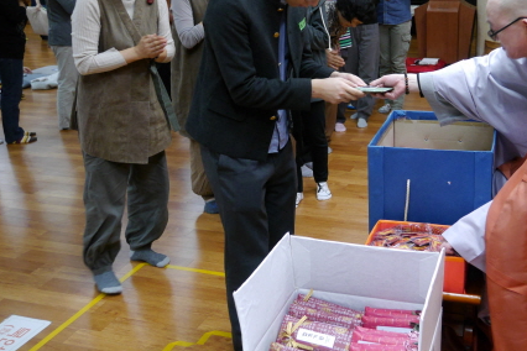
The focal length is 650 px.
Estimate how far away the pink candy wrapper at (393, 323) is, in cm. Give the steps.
Endpoints: (361, 321), (418, 323)
Physical size ≈ 14.1 cm
Size in the image = √((418 − 361)² + (323 − 321)²) = 57 px
Distance = focal length × physical size ÷ size in the image = 650 × 14.1 ÷ 57 = 160.8 cm
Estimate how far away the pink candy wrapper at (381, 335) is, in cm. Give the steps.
Endpoints: (352, 333), (418, 340)
Physical size ≈ 15.6 cm
Size in the image = √((418 − 352)² + (340 − 333)²) = 66 px
Distance = focal length × physical size ÷ size in the image = 650 × 15.6 ÷ 66 = 153.6 cm
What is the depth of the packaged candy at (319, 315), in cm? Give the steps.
Endpoints: (289, 307), (361, 321)
Physical size ≈ 18.5 cm
Size in the image = √((361 − 289)² + (321 − 307)²) = 73 px
Distance = focal length × physical size ÷ size in the image = 650 × 18.5 ÷ 73 = 164.7 cm
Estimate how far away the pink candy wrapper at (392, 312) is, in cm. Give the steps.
Endpoints: (364, 311), (420, 314)
Physical size ≈ 14.1 cm
Size in the image = √((420 − 364)² + (314 − 311)²) = 56 px
Distance = focal length × physical size ÷ size in the image = 650 × 14.1 ÷ 56 = 163.7 cm
